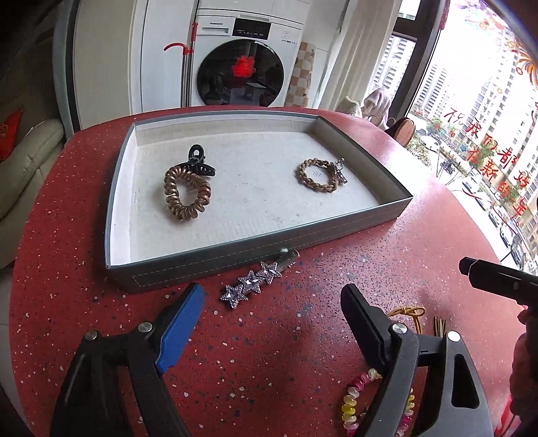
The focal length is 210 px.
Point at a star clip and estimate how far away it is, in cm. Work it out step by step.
Pixel: (232, 294)
Edge pixels: (224, 301), (244, 287)
Span in the image = sqrt((244 - 224)**2 + (301 - 287)**2) = 24 px
Real span ~ 1.6 cm
Distance from the camera = focal length * real span / span in the image = 210 * 1.6 / 24 = 14.0 cm
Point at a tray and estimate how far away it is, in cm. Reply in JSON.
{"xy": [260, 213], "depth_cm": 17.9}
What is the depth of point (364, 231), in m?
0.198
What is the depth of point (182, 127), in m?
0.232
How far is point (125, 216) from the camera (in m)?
0.135
